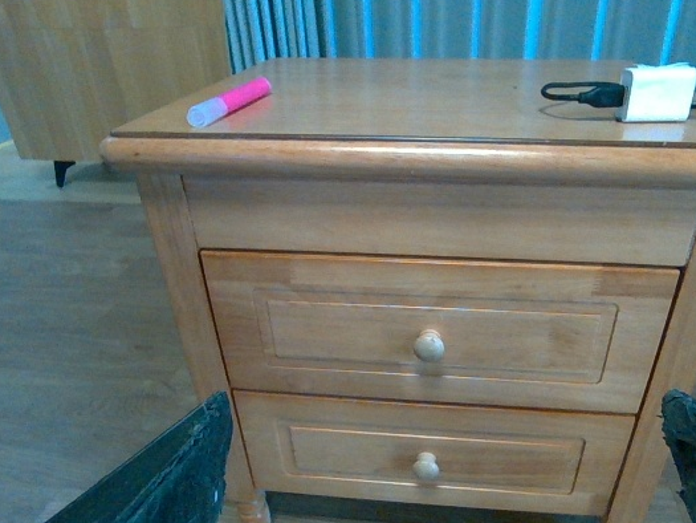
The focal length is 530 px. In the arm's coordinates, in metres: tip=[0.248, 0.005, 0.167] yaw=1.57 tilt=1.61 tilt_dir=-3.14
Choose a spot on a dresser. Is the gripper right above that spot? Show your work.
Dresser: at (422, 161)
Going straight down, the gripper lands: below the picture
Offset right in the picture ≈ 0.008 m
Offset up in the picture ≈ 0.267 m
Picture right, in the arm's axes = (cos(yaw), sin(yaw)) = (cos(1.57), sin(1.57)) = (0.001, 1.000)
Picture up, in the arm's axes = (-sin(yaw), cos(yaw)) = (-1.000, 0.001)
Move = offset right × picture right + offset up × picture up = 0.008 × (0.001, 1.000) + 0.267 × (-1.000, 0.001) = (-0.267, 0.008) m
Goal = tip + move = (0.248, 0.005) + (-0.267, 0.008) = (-0.019, 0.013) m
Distance to move = √((-0.267)² + 0.008²) = 0.267 m
Lined up (within 0.02 m)? 0.267 ≥ 0.02, so no
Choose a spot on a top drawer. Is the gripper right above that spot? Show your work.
Top drawer: at (442, 327)
Going straight down, the gripper lands: below the picture
Offset right in the picture ≈ 0.024 m
Offset up in the picture ≈ 0.288 m
Picture right, in the arm's axes = (cos(yaw), sin(yaw)) = (cos(1.57), sin(1.57)) = (0.001, 1.000)
Picture up, in the arm's axes = (-sin(yaw), cos(yaw)) = (-1.000, 0.001)
Move = offset right × picture right + offset up × picture up = 0.024 × (0.001, 1.000) + 0.288 × (-1.000, 0.001) = (-0.288, 0.024) m
Goal = tip + move = (0.248, 0.005) + (-0.288, 0.024) = (-0.040, 0.029) m
Distance to move = √((-0.288)² + 0.024²) = 0.289 m
Lined up (within 0.02 m)? 0.289 ≥ 0.02, so no
